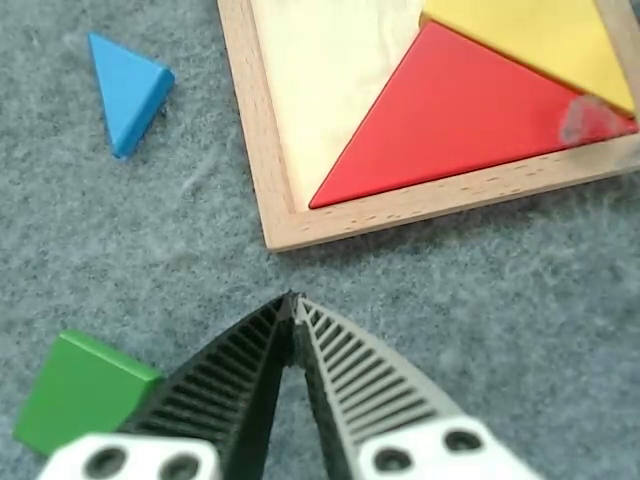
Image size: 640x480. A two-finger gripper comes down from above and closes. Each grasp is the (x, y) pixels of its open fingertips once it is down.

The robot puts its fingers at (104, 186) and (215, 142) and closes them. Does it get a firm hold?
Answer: No

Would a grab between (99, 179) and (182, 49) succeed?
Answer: Yes

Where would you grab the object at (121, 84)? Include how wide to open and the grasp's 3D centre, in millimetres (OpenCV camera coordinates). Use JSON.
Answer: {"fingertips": [[80, 112], [206, 66]], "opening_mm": 47, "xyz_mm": [-61, -52, 156]}

